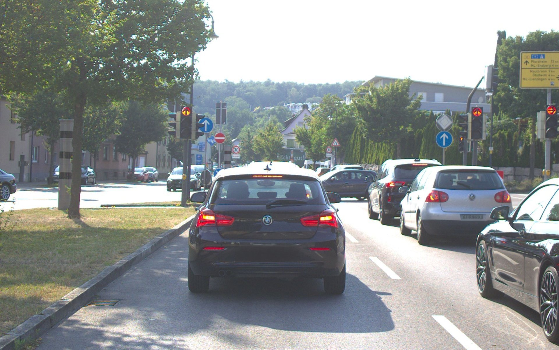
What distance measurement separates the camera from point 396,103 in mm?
66780

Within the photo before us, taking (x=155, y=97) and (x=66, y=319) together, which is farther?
(x=155, y=97)

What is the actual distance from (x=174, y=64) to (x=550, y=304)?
14462mm

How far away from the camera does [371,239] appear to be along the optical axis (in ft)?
64.9

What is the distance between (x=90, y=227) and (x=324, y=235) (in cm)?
1103

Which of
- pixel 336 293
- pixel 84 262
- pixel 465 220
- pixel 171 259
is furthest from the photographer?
pixel 465 220

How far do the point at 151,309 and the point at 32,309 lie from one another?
144 centimetres

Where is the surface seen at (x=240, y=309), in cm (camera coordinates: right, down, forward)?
(-38, 141, 1025)

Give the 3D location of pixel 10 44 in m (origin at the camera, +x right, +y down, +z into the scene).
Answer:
(-3.14, -1.48, 11.73)

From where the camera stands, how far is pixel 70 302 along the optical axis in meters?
9.73

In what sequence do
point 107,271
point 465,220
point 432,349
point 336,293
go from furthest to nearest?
1. point 465,220
2. point 107,271
3. point 336,293
4. point 432,349

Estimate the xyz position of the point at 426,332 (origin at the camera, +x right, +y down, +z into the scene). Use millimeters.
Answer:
(1333, 1431, 8927)

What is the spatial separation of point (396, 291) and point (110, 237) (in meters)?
7.71

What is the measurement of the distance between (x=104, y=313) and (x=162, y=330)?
108 centimetres

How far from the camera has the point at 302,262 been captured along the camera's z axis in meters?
10.6

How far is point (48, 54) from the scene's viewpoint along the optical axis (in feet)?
42.0

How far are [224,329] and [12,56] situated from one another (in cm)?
530

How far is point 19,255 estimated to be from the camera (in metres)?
14.0

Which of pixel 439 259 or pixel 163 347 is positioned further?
pixel 439 259

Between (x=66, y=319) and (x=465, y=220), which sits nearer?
(x=66, y=319)

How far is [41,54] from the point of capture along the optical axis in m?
12.8

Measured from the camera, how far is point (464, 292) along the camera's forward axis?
1180 cm

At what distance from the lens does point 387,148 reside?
250ft
